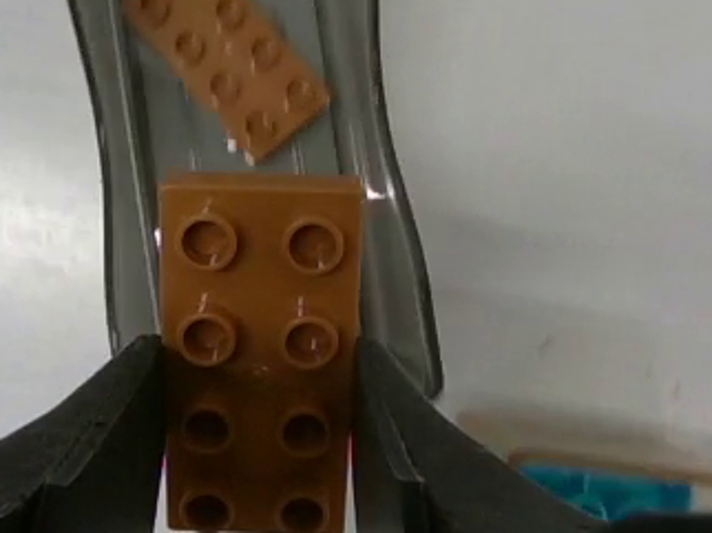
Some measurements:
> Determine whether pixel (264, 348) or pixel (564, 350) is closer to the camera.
Pixel (264, 348).
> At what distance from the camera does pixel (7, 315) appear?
26.5 centimetres.
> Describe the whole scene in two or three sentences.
Two dark gripper fingers hold an orange-brown toy brick with round studs in front of the camera. Behind it, a grey tray with curved sides holds another orange-brown brick on a pale surface. Something teal is partly visible at the lower right.
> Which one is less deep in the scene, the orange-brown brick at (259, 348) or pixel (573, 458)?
The orange-brown brick at (259, 348).
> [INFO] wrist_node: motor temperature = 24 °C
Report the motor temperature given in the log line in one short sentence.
The motor temperature is 24 °C.
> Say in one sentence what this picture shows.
A gripper holds an orange-brown studded brick above a grey tray with another similar brick in it.
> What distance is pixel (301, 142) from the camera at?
27.4 centimetres.
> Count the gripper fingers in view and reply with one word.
Two
